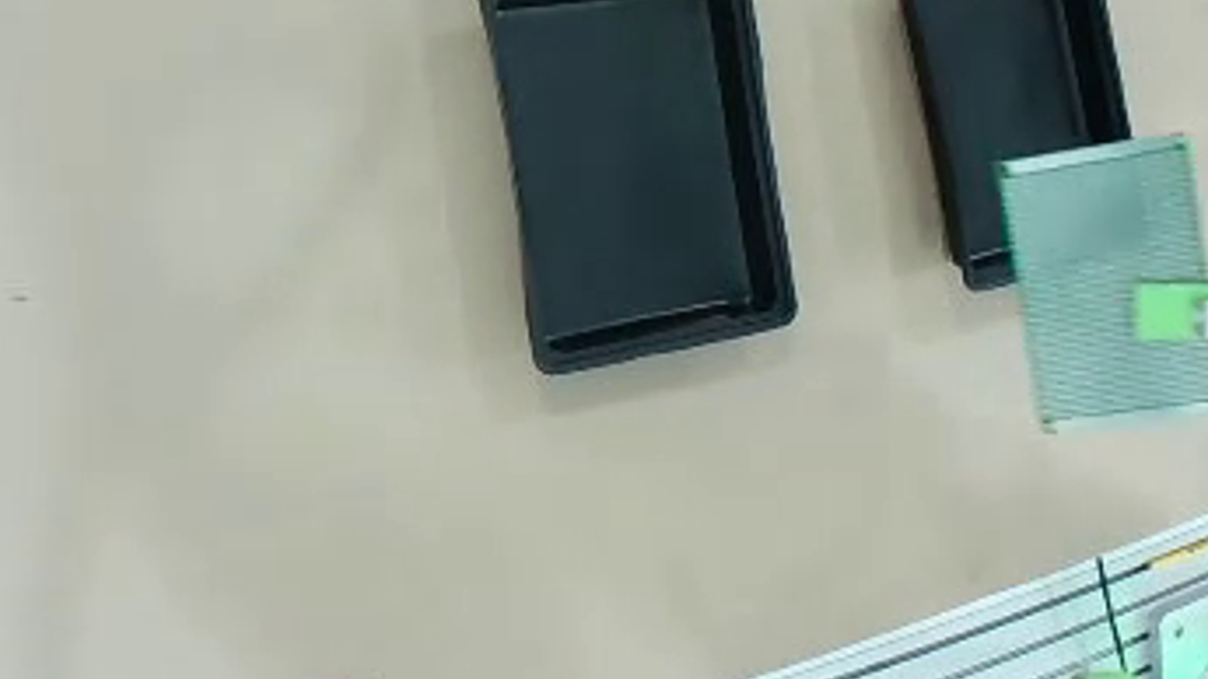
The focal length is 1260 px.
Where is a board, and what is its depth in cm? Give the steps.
Location: (1090, 264)
Opposite edges: (1095, 148), (1140, 414)
Size in the image = √((1140 - 1095)² + (414 - 148)²) = 270 px
True size ≈ 11.4 cm
Depth = focal length × true size / size in the image = 1260 × 11.4 / 270 = 53.2 cm
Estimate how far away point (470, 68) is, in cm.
59.5
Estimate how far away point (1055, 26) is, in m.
0.733
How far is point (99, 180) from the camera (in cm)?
52.8
